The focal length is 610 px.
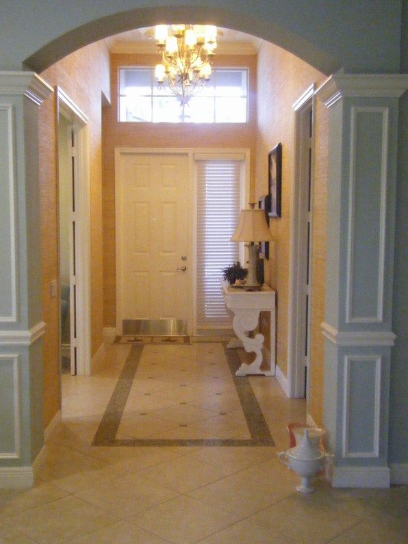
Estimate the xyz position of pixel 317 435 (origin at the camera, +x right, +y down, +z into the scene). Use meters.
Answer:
(0.63, 0.92, 3.42)

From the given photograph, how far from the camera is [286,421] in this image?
4.55 meters

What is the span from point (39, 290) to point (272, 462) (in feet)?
5.82

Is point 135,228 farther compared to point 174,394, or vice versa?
point 135,228

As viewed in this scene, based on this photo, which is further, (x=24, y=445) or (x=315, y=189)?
(x=315, y=189)

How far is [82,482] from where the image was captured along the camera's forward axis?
344 cm

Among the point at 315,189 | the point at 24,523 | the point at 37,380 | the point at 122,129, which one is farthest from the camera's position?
the point at 122,129

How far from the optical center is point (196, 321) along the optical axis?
7.68 metres

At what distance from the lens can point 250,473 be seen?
3.60 meters

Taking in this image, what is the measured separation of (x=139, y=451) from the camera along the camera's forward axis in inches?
155

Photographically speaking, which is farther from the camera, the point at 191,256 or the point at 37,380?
the point at 191,256

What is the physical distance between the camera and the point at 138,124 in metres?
7.45

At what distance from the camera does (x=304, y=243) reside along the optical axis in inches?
196

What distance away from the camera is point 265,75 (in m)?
6.61

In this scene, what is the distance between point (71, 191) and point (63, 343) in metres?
2.17

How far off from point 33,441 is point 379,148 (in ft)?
8.16

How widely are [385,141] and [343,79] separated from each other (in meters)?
0.40

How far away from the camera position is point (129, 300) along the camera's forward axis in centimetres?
770

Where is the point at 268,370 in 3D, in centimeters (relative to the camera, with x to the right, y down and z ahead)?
(64, 97, 601)

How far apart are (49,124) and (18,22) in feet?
3.40

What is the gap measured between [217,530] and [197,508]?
253mm

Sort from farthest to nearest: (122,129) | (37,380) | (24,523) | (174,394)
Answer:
(122,129) > (174,394) > (37,380) > (24,523)

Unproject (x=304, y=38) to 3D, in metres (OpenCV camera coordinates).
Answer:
(0.53, -1.23, 3.24)
